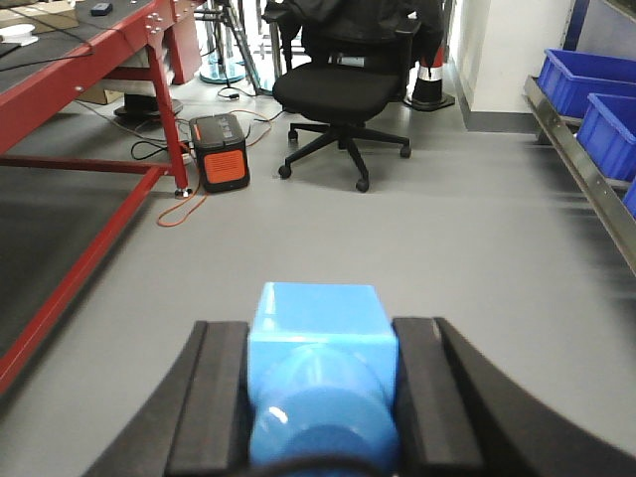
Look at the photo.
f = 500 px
[request] Does the blue block located at 321,342 measure wider than 0.06 m across?
a: Yes b: No
[reply] b
